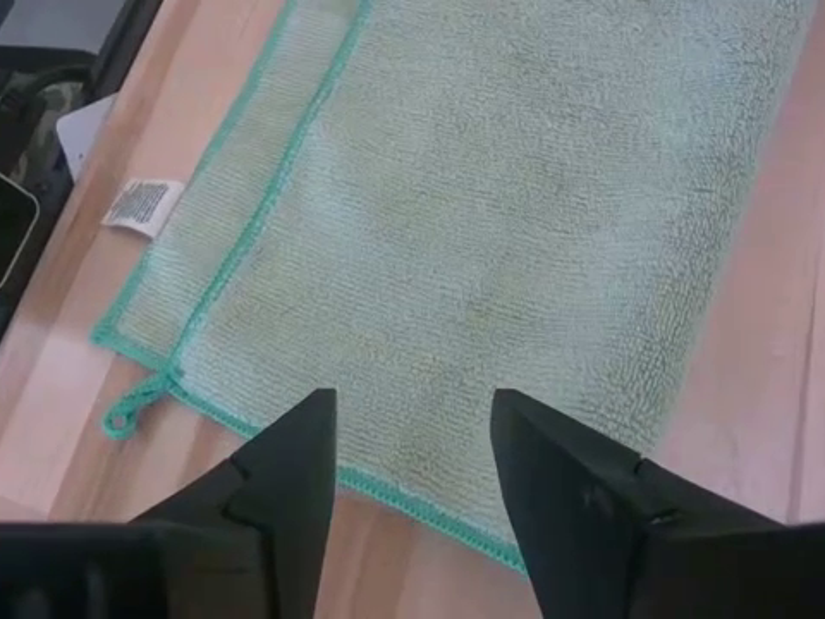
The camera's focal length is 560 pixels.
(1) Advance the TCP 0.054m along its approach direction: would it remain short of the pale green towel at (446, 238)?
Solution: yes
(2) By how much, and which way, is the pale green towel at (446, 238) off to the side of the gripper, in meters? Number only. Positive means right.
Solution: 0.018
